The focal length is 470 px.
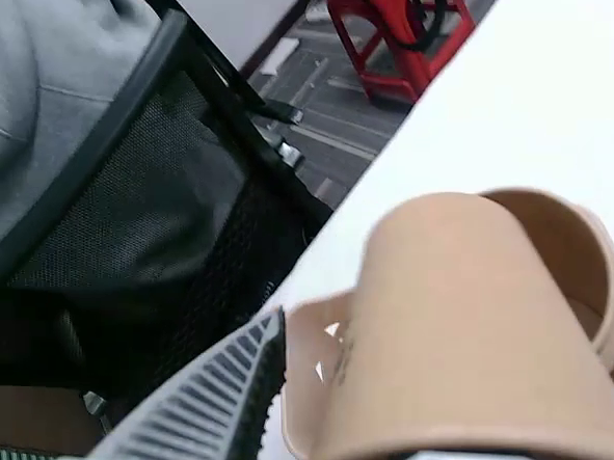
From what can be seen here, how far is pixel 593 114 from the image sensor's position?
1.233 feet

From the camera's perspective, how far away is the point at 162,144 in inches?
22.49

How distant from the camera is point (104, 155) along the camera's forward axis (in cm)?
44.6

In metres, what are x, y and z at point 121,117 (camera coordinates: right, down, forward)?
(-0.172, -0.104, 0.440)

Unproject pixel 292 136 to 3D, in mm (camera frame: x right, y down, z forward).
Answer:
(-58, -373, 1877)

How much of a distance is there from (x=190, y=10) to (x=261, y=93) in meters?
0.44

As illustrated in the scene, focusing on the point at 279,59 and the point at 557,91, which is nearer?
the point at 557,91

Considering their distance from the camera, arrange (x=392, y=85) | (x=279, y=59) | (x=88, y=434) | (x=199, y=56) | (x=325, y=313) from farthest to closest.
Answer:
(x=279, y=59), (x=392, y=85), (x=88, y=434), (x=199, y=56), (x=325, y=313)

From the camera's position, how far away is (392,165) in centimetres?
46.8

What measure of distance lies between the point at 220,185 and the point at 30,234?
28.5 centimetres

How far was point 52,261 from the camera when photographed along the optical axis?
542 millimetres

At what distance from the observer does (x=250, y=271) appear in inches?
30.52

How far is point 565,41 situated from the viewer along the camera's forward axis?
427 millimetres

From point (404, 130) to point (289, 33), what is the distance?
6.632 ft

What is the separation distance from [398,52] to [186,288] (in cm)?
106.0

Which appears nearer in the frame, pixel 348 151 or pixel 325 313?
pixel 325 313

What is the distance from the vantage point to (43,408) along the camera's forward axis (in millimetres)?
1082
